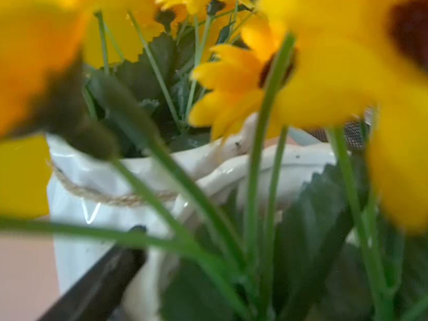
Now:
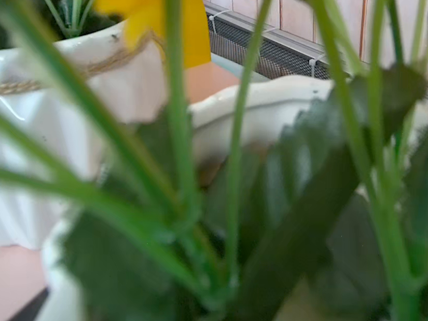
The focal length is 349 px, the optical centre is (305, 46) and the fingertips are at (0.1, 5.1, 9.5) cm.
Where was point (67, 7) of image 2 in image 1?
[181, 94]
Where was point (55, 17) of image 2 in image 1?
[169, 105]
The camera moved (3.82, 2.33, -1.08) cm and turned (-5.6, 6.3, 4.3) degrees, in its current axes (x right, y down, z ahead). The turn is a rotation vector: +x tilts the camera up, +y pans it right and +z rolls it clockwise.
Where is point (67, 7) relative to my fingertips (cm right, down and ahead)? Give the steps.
Same point in image 1: (181, 94)
Lens distortion: small
Corrected for the turn = (181, 94) rotated by (5.6, -6.3, -4.3) degrees = (140, 72)
Shift in x = 140 - 67 = 73 px
Pixels from centre = 140 - 305 = -165 px
Depth = (focal length · move right - pixels from centre · move ahead) / shift = (349 · 3.82 - (-165) · (-1.08)) / 73 = (1333.18 - 178.2) / 73 = 1154.98 / 73 = 15.8 cm
Right of the camera = (x - centre x) · depth / focal length = (67 - 305) · 15.8 / 349 = -10.8 cm
Down from the camera = (y - centre y) · depth / focal length = (7 - 46) · 15.8 / 349 = -1.8 cm
From the fingertips = (right, down, depth) - fingertips = (-10.8, -1.8, 15.8) - (0.1, 5.1, 9.5) = (-10.9, -6.9, 6.3) cm
Is that point where the fingertips would close? no
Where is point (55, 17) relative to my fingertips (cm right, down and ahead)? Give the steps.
Same point in image 1: (169, 105)
Lens distortion: small
Corrected for the turn = (169, 105) rotated by (5.6, -6.3, -4.3) degrees = (129, 84)
Shift in x = 129 - 55 = 74 px
Pixels from centre = 129 - 305 = -176 px
Depth = (focal length · move right - pixels from centre · move ahead) / shift = (349 · 3.82 - (-176) · (-1.08)) / 74 = (1333.18 - 190.08) / 74 = 1143.1 / 74 = 15.4 cm
Right of the camera = (x - centre x) · depth / focal length = (55 - 305) · 15.4 / 349 = -11.0 cm
Down from the camera = (y - centre y) · depth / focal length = (17 - 46) · 15.4 / 349 = -1.3 cm
From the fingertips = (right, down, depth) - fingertips = (-11.0, -1.3, 15.4) - (0.1, 5.1, 9.5) = (-11.1, -6.4, 5.9) cm
Is that point where the fingertips would close? no
